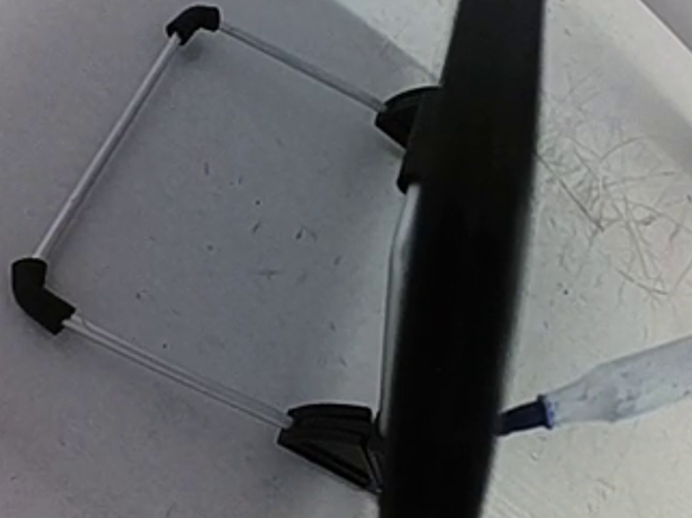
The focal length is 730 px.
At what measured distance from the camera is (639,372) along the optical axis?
86 mm

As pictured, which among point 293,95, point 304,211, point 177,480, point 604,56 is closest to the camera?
point 177,480

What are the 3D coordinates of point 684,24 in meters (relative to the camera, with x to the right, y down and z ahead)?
(0.327, -0.224, 0.629)

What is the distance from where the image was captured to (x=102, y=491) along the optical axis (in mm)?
205

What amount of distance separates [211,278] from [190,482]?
0.242 feet

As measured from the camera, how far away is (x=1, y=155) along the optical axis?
23.6 centimetres

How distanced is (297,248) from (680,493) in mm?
226

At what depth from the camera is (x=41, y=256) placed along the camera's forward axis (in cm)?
22.9

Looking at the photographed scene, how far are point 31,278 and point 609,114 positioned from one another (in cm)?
38.7

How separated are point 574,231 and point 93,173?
0.827 ft

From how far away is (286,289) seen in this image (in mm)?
273

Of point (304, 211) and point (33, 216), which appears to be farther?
point (304, 211)

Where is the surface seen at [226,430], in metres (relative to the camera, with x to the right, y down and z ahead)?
(-0.039, 0.056, 0.235)

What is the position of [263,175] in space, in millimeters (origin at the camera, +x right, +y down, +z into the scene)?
(-33, -33, 292)

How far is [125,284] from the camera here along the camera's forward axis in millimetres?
241

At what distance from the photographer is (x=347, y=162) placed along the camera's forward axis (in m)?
0.319

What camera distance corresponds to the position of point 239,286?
26.3cm

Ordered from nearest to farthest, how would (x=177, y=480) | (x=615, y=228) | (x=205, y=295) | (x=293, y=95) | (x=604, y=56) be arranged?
(x=177, y=480)
(x=205, y=295)
(x=293, y=95)
(x=615, y=228)
(x=604, y=56)

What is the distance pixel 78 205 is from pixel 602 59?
0.405 m

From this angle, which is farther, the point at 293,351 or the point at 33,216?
the point at 293,351

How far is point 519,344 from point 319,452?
0.121m

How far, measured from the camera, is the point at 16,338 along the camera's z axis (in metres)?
0.212
